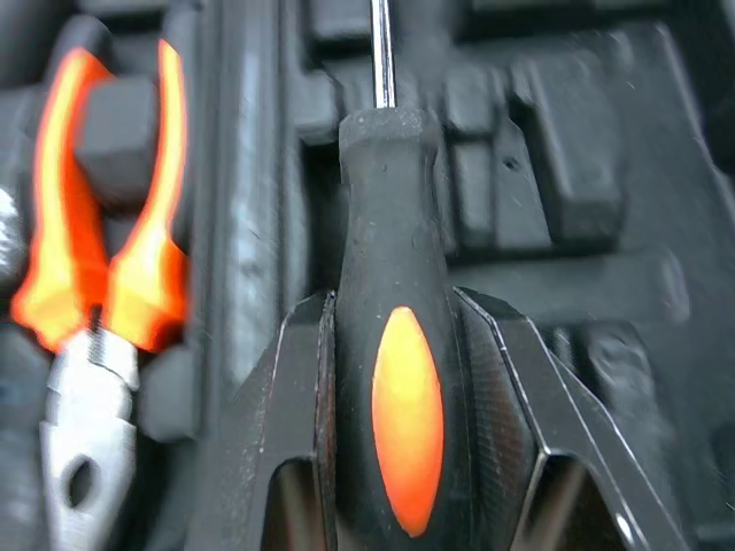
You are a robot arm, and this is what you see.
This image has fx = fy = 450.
Input: How much farther from the viewer is the spot at pixel x=414, y=119 than the held screwdriver at x=389, y=401 (mm)? No need to be exact. Format: JSON
Output: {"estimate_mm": 26}
Input: Can you tell me which is farther away, the spot at pixel x=557, y=499 or the spot at pixel x=513, y=208? Format: JSON
Output: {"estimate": "spot at pixel x=513, y=208"}
Input: Does the spot at pixel x=324, y=455 sit beyond the 30 mm mark from the camera? Format: JSON
Output: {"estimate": true}
Input: Can you estimate how far the spot at pixel x=414, y=119 is from the held screwdriver at x=389, y=401 (mm)? No need to be exact. Format: JSON
Output: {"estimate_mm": 59}
